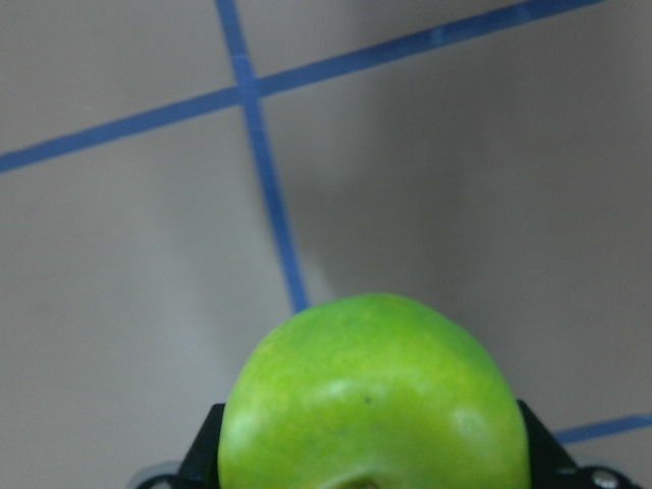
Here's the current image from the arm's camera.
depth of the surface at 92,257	0.258 m.
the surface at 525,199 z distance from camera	0.245 m.
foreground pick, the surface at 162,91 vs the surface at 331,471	The surface at 331,471.
